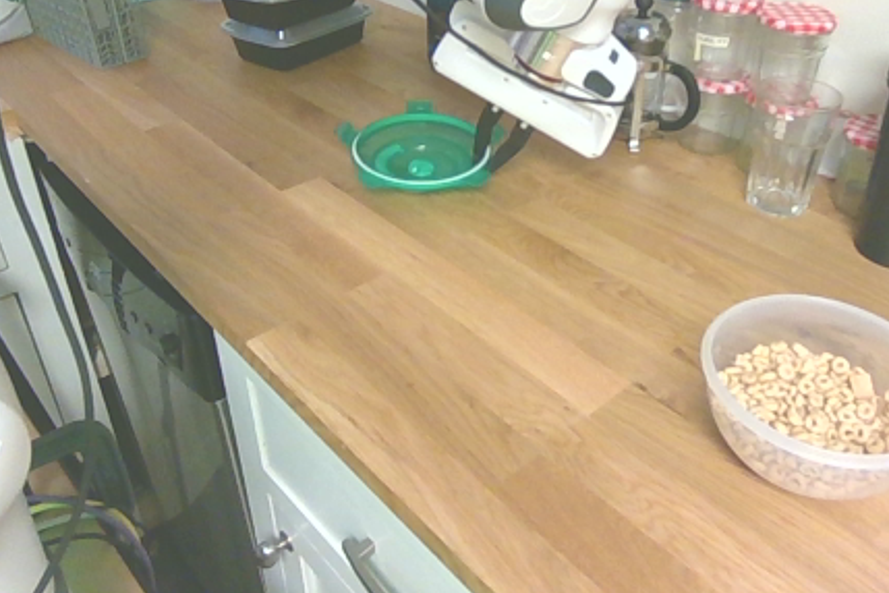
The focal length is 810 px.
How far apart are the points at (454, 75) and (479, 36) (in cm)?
5.6
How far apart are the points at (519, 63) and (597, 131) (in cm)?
10.4
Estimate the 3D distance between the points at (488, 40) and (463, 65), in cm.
4.2
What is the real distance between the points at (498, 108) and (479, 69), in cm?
5.0
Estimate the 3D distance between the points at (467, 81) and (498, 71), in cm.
3.8
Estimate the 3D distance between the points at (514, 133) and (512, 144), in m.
0.014
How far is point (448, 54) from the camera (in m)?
0.813
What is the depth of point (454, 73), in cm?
82.3
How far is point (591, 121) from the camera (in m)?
0.800
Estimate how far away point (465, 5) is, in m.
0.790
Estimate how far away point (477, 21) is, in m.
0.782
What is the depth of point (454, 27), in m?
0.793
